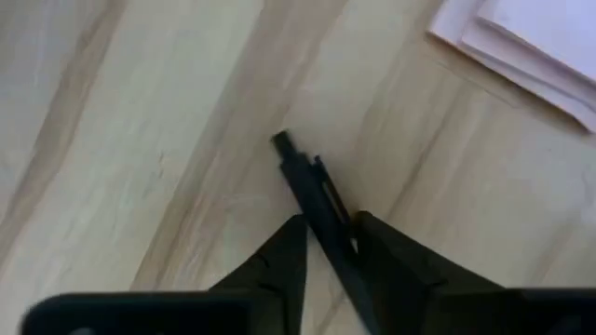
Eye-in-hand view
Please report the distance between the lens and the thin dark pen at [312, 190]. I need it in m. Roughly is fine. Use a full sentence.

From the lens, the thin dark pen at [312, 190] is about 0.08 meters away.

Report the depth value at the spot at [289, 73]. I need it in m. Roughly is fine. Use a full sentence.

The spot at [289, 73] sits 0.07 meters from the camera.

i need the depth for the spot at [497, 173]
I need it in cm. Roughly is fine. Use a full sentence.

The range from the camera to the spot at [497, 173] is 8 centimeters.

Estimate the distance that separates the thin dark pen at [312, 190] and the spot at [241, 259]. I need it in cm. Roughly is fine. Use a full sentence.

A straight line from the thin dark pen at [312, 190] to the spot at [241, 259] would be 3 centimeters long.

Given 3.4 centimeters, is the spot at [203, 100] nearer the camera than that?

No.

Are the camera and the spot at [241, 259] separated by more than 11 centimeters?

No.

